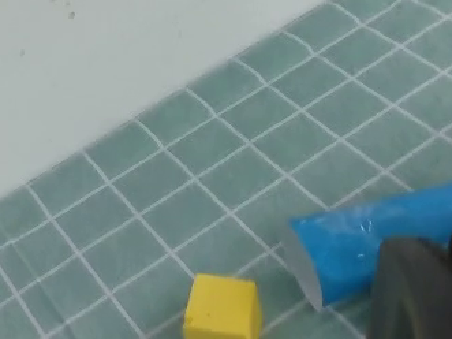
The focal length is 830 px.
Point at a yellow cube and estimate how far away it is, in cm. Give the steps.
Position in the image: (221, 315)
Edges: (184, 314), (261, 326)
Span in pixels = sqrt((261 - 184)**2 + (326 - 314)**2) = 78 px
Real span ~ 4.5 cm
Depth = focal length * real span / span in pixels = 830 * 4.5 / 78 = 47.9 cm
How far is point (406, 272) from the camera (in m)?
0.101
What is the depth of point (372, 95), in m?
0.609
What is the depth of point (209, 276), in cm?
47.7
